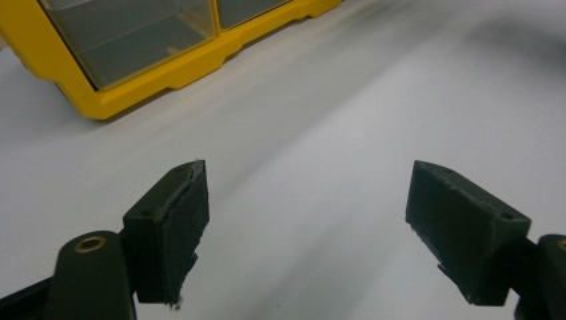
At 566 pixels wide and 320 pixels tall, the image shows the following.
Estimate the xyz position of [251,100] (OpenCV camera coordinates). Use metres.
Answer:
(-0.029, -0.054, 0.262)

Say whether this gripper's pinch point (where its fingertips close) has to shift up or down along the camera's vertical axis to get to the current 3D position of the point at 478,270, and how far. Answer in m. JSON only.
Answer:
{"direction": "down", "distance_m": 0.020}

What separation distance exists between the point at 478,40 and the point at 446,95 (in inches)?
4.64

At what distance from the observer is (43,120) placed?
0.24m

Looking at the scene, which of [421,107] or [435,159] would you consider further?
[421,107]

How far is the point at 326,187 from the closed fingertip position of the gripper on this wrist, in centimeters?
10.1

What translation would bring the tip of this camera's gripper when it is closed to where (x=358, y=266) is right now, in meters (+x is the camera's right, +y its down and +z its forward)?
(0.037, 0.058, 0.066)

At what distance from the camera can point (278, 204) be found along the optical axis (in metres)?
0.20

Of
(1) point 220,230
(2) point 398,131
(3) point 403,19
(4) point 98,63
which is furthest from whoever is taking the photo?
(3) point 403,19

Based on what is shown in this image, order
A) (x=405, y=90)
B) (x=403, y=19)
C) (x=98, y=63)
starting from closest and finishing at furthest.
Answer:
(x=98, y=63)
(x=405, y=90)
(x=403, y=19)

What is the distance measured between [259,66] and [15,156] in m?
0.21

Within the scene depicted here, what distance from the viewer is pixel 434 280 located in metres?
0.17

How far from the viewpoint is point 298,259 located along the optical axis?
0.18 metres

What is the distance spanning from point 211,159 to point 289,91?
99 mm

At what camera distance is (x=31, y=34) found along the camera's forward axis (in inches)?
6.70

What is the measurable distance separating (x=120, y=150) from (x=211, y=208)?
0.304ft

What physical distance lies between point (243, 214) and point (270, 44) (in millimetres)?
199

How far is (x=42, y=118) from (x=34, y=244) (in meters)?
0.12

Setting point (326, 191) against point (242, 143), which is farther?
point (242, 143)

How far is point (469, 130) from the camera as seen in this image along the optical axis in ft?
0.81

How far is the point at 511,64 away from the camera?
1.002 ft

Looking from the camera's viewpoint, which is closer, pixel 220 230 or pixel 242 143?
pixel 220 230

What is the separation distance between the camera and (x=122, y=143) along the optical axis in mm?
230

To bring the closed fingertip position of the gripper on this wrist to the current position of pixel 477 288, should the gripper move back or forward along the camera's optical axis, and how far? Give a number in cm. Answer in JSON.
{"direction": "back", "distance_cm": 4.2}

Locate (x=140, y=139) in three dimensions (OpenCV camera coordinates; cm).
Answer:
(-11.5, -1.7, 23.3)

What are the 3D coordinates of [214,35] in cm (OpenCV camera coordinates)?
(-6.5, -11.8, 27.2)

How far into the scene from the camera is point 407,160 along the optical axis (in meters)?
0.23
